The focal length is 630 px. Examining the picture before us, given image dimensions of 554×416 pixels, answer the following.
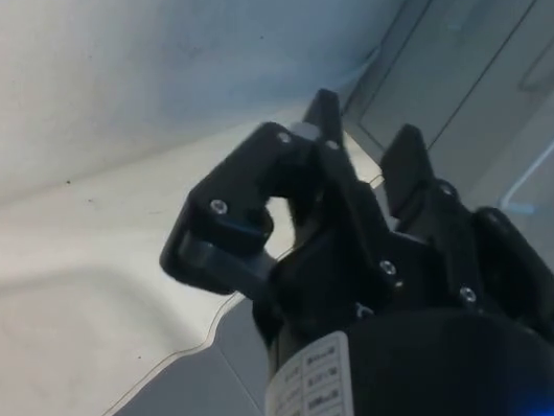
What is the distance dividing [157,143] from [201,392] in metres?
1.089

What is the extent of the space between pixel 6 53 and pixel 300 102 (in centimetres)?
26.4

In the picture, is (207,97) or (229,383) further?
(229,383)

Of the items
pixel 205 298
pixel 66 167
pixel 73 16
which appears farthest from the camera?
pixel 205 298

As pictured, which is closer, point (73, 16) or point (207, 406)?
point (73, 16)

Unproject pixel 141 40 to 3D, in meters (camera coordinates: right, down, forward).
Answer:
(-0.086, -0.106, 0.409)

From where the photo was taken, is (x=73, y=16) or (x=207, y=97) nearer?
(x=73, y=16)

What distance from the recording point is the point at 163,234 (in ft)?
1.926

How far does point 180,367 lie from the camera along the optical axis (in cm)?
150.8

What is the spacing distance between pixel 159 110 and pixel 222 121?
6.5 cm

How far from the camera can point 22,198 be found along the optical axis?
44.6cm

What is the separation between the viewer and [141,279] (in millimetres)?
623

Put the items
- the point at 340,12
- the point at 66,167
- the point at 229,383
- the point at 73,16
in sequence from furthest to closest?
the point at 229,383 → the point at 340,12 → the point at 66,167 → the point at 73,16

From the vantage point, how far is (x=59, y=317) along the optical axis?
1.918ft

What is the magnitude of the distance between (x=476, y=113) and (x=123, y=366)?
488 mm

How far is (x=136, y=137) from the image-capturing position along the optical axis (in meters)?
0.469

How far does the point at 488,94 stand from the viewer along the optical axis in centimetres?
50.7

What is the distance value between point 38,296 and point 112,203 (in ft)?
0.366

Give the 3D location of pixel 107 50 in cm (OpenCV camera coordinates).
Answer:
(-10.5, -9.7, 39.9)

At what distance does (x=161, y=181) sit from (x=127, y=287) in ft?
0.475

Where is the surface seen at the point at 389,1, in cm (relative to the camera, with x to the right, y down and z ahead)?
(9.3, -17.0, 53.2)

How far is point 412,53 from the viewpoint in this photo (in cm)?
55.7

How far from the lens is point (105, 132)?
1.464 ft
